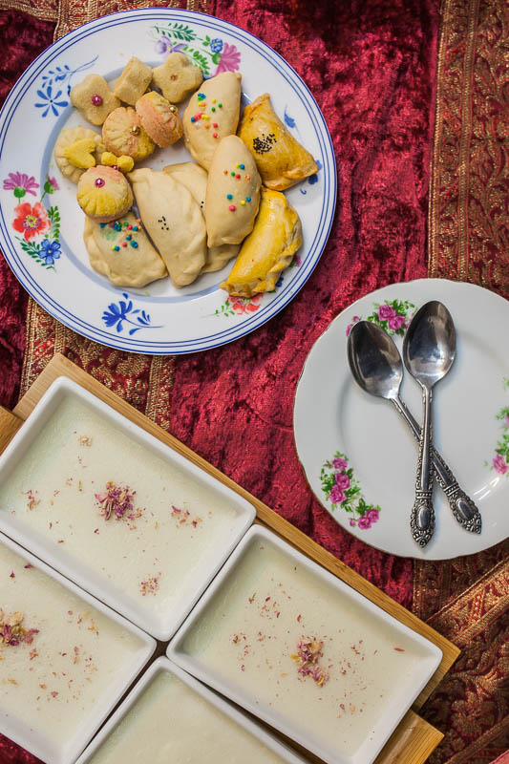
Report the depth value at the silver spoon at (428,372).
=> ~511 mm
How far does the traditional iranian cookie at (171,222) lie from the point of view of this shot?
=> ~512 mm
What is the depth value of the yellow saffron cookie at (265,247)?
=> ~507 mm
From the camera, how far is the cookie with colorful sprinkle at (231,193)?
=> ~503 mm
